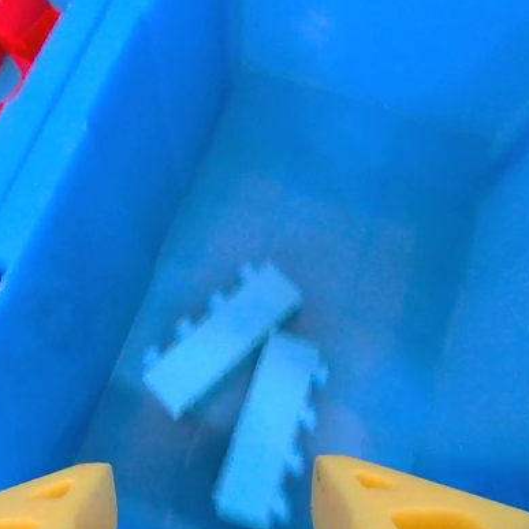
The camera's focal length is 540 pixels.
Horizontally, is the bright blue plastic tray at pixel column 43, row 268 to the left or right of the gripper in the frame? left
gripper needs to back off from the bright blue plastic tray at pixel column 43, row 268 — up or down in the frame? down
